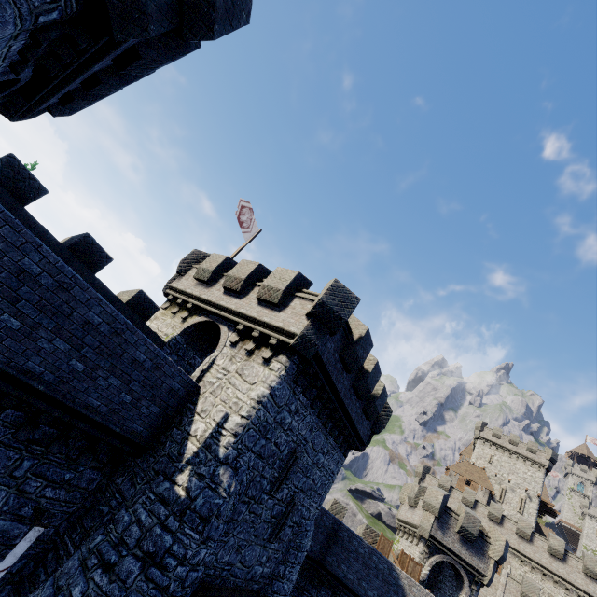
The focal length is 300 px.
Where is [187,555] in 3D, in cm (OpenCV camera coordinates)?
(-305, 710, 824)

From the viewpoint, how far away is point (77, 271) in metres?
10.7

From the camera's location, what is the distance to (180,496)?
876 centimetres

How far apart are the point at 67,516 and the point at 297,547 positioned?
10.0m

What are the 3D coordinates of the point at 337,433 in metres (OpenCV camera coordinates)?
(1.99, 6.94, 15.37)

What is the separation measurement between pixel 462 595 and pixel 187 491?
87.7 feet

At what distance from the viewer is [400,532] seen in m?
27.6

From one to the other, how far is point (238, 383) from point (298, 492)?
253 inches

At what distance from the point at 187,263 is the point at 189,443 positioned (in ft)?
35.0

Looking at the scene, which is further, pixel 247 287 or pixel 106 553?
pixel 247 287

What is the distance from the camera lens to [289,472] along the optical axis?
40.5 feet

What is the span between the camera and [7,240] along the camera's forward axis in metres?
6.59

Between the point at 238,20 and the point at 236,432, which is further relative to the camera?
the point at 236,432

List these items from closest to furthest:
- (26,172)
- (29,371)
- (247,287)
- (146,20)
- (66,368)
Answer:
(146,20), (29,371), (66,368), (26,172), (247,287)

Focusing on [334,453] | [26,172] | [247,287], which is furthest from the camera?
[334,453]

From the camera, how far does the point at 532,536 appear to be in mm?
35438

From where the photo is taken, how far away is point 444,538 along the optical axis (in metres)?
23.7

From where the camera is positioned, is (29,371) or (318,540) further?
(318,540)

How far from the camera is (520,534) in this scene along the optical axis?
35.7 meters

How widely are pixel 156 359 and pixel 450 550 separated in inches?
1094

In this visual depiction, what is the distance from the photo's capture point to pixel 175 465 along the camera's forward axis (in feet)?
31.3

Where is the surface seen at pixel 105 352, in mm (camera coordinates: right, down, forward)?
(-5571, 1551, 8633)

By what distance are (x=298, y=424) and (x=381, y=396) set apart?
5981mm
